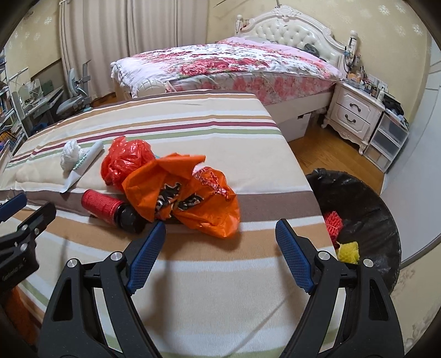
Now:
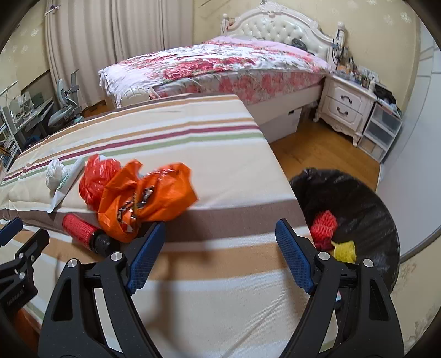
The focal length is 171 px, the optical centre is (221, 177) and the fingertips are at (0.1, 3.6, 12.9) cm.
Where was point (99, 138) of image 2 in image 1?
[118, 124]
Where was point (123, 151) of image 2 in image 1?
[145, 137]
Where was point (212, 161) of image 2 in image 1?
[235, 152]
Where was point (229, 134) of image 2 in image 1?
[249, 129]
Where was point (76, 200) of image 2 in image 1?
[94, 181]
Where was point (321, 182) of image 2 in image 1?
[330, 183]
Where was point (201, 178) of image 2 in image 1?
[226, 165]
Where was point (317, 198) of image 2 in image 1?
[325, 198]
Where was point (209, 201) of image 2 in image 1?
[234, 187]
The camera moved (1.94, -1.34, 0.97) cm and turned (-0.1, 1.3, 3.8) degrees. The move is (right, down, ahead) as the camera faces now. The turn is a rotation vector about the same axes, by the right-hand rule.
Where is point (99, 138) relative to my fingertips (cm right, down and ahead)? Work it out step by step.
In image 1: (118, 124)
Lens distortion: too large to triangulate
Estimated depth ≈ 23.7 cm
Right of the camera ≈ -21.3 cm
Down from the camera ≈ -6.9 cm
From the fingertips = (right, down, depth) - fingertips = (-21.3, -6.9, 23.7) - (0.1, 3.6, 12.9) = (-21.4, -10.5, 10.8) cm
If I closed now, would that point be between the fingertips? no
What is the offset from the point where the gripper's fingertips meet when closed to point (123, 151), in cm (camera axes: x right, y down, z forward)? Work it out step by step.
In image 1: (145, 137)
Lens distortion: too large to triangulate
Estimated depth ≈ 20.7 cm
Right of the camera ≈ -13.5 cm
Down from the camera ≈ -3.6 cm
From the fingertips = (right, down, depth) - fingertips = (-13.5, -3.6, 20.7) - (0.1, 3.6, 12.9) = (-13.6, -7.2, 7.8) cm
If I closed now, would that point be between the fingertips? no
